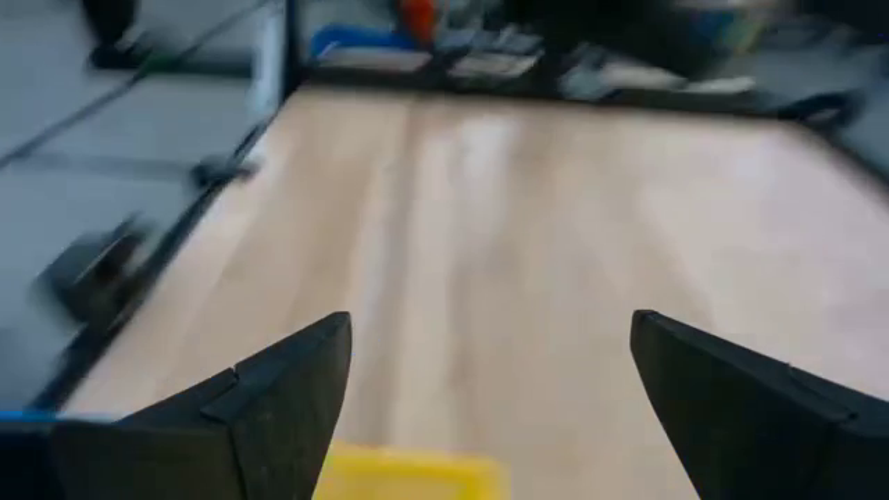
1. Could you estimate how far the tube tray @ (x=403, y=477) is from the fingertips of the gripper?
4.7 inches
